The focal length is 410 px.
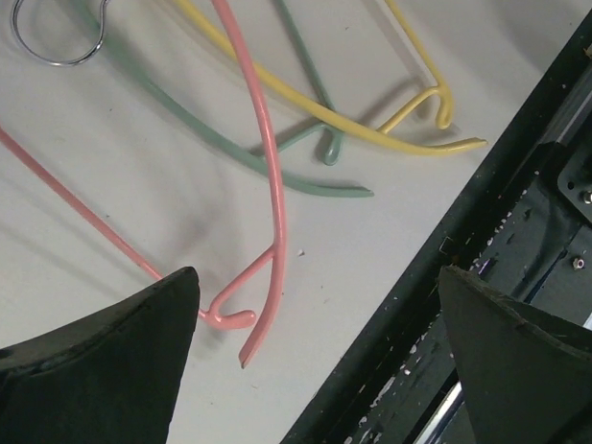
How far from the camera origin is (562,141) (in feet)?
1.03

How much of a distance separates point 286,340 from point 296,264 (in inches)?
2.12

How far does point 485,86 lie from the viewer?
301 millimetres

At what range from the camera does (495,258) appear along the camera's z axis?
1.016 ft

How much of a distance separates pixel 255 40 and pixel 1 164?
166 mm

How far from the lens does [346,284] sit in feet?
0.95

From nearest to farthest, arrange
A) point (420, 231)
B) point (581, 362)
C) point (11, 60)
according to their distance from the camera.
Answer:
point (581, 362), point (11, 60), point (420, 231)

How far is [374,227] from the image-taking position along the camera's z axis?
292 mm

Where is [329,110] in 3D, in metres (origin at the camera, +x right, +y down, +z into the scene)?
(0.022, -0.071, 0.263)

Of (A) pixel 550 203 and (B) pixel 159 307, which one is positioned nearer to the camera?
(B) pixel 159 307

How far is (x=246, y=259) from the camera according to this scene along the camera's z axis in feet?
0.91

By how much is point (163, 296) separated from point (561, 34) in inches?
14.00

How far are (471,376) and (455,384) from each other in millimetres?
226

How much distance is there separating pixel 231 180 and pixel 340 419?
0.19 meters

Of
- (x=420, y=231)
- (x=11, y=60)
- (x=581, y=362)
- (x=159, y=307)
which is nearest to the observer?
(x=581, y=362)

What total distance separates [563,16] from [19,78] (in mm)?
382

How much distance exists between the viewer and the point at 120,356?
0.307 feet

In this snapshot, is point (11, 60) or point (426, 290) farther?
point (426, 290)

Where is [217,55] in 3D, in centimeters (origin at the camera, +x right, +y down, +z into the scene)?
(-4.9, -10.5, 26.3)

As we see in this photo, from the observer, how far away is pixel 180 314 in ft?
0.43

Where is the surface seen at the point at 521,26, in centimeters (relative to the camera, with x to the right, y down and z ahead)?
(17.3, -15.0, 30.3)

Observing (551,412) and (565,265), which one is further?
(565,265)

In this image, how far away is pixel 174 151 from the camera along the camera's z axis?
26.3 cm
